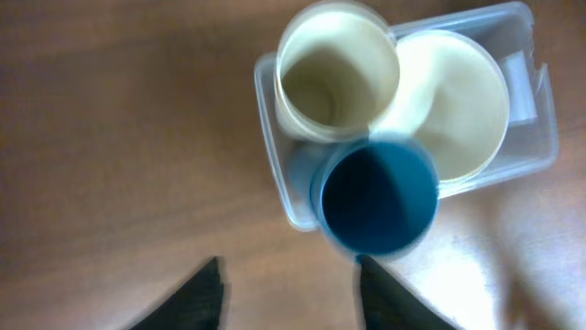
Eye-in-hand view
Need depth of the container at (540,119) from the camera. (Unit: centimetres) 34.0 centimetres from the camera.
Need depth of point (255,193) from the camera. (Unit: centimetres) 40.5 centimetres from the camera.
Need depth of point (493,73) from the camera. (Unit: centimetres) 33.2 centimetres from the camera.
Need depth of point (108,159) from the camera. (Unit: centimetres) 38.9 centimetres from the camera.
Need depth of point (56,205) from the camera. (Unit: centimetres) 38.5 centimetres from the camera.
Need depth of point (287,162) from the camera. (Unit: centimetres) 39.8 centimetres from the camera.
